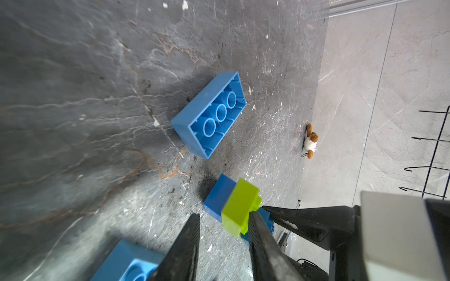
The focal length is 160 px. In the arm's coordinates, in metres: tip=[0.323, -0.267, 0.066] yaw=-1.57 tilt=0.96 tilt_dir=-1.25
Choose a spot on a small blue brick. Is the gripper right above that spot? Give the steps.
Small blue brick: pixel (216, 200)
Spot straight below the gripper: (173, 194)
Gap right in the picture ≈ 0.038 m
Gap up in the picture ≈ -0.020 m
Picture right, in the arm's axes = (cos(yaw), sin(yaw)) = (cos(-1.57), sin(-1.57)) = (0.001, -1.000)
Picture up, in the arm's axes = (-sin(yaw), cos(yaw)) = (1.000, 0.001)
Move = gap right * picture right + gap up * picture up = 0.038 * (0.001, -1.000) + (-0.020) * (1.000, 0.001) = (-0.020, -0.038) m
Goal = tip + move = (0.323, -0.267) + (-0.020, -0.038) = (0.303, -0.305) m
Distance to move = sqrt((-0.020)^2 + (-0.038)^2) = 0.043 m
Lined up (within 0.02 m)? 0.043 >= 0.02, so no
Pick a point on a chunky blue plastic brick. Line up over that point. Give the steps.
Chunky blue plastic brick: pixel (202, 123)
Spot straight below the gripper: (173, 194)
Gap right in the picture ≈ 0.011 m
Gap up in the picture ≈ 0.054 m
Picture right, in the arm's axes = (cos(yaw), sin(yaw)) = (cos(-1.57), sin(-1.57)) = (0.001, -1.000)
Picture up, in the arm's axes = (-sin(yaw), cos(yaw)) = (1.000, 0.001)
Move = gap right * picture right + gap up * picture up = 0.011 * (0.001, -1.000) + 0.054 * (1.000, 0.001) = (0.054, -0.011) m
Goal = tip + move = (0.323, -0.267) + (0.054, -0.011) = (0.377, -0.278) m
Distance to move = sqrt(0.054^2 + (-0.011)^2) = 0.055 m
Lined up before moving (within 0.02 m)? 0.055 >= 0.02, so no
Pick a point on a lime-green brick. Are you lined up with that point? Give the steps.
Lime-green brick: pixel (244, 201)
Spot straight below the gripper: (173, 194)
Gap right in the picture ≈ 0.042 m
Gap up in the picture ≈ -0.013 m
Picture right, in the arm's axes = (cos(yaw), sin(yaw)) = (cos(-1.57), sin(-1.57)) = (0.001, -1.000)
Picture up, in the arm's axes = (-sin(yaw), cos(yaw)) = (1.000, 0.001)
Move = gap right * picture right + gap up * picture up = 0.042 * (0.001, -1.000) + (-0.013) * (1.000, 0.001) = (-0.013, -0.042) m
Goal = tip + move = (0.323, -0.267) + (-0.013, -0.042) = (0.310, -0.309) m
Distance to move = sqrt((-0.013)^2 + (-0.042)^2) = 0.044 m
Lined up (within 0.02 m)? 0.044 >= 0.02, so no
